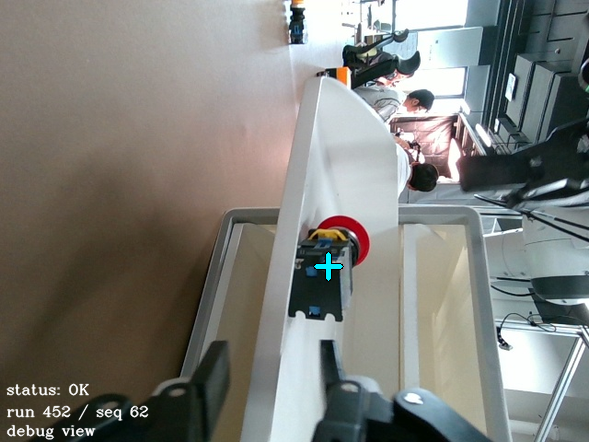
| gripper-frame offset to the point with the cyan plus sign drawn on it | right: 1.0 in, up: 1.5 in, forward: 1.1 in |
